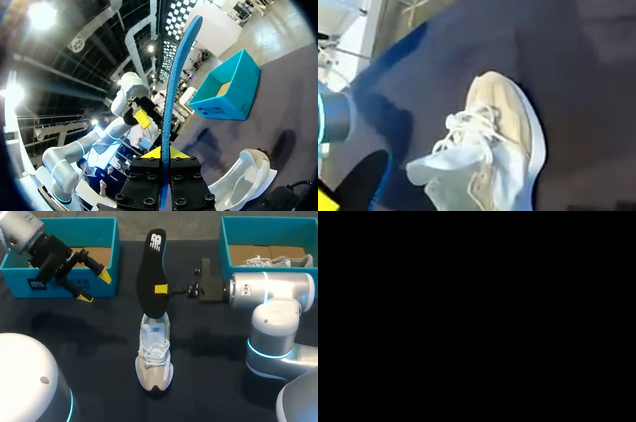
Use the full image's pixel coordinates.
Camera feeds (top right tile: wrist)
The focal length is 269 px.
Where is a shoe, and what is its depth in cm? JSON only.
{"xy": [485, 180], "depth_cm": 28.3}
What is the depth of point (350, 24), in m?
3.454
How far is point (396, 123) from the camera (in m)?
0.651
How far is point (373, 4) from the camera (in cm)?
296.2
